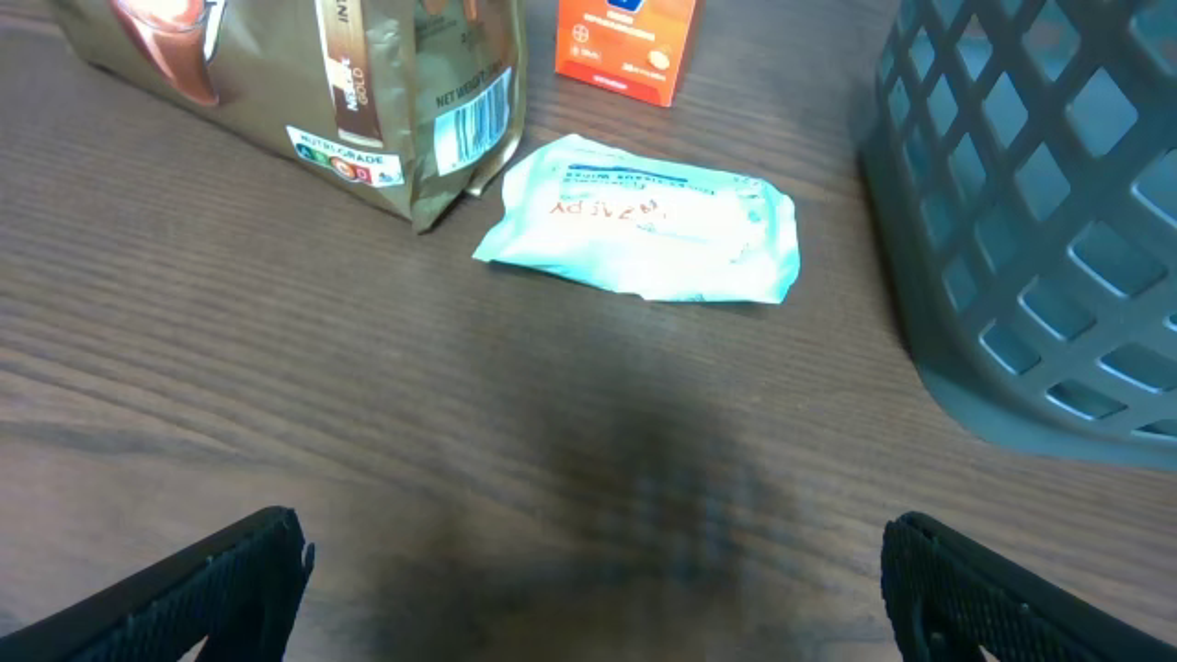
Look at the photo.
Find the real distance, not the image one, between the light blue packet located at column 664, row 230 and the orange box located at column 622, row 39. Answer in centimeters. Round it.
My estimate is 13cm.
